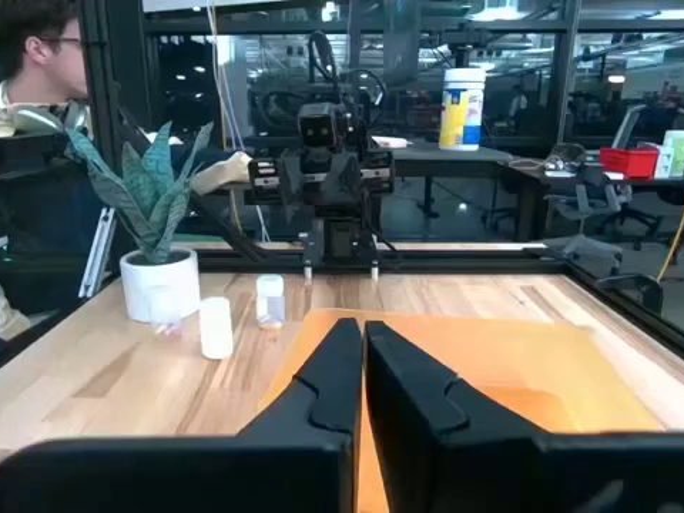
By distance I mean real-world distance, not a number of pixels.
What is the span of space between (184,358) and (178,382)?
49 mm

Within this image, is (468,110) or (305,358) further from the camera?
(468,110)

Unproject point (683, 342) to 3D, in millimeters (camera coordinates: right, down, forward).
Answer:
(380, 96, 526)

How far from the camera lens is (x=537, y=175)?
2610 mm

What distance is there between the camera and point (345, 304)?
0.65 metres

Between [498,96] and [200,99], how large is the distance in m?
2.19

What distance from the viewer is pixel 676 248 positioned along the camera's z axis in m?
3.25

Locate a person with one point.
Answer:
(32, 99)

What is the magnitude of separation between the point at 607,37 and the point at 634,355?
379.3cm

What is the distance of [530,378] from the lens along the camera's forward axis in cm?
44.1

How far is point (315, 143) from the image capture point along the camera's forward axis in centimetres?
58.3

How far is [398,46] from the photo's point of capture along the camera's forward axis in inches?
54.65

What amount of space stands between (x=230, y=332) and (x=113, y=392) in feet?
0.42

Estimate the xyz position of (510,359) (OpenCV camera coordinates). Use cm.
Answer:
(15.8, 9.7, 44.0)

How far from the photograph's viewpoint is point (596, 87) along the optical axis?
139.37 inches

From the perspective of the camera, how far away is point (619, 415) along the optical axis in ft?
1.11

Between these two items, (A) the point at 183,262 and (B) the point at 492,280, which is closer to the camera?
(A) the point at 183,262

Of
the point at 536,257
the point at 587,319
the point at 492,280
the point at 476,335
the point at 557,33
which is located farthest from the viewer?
the point at 557,33
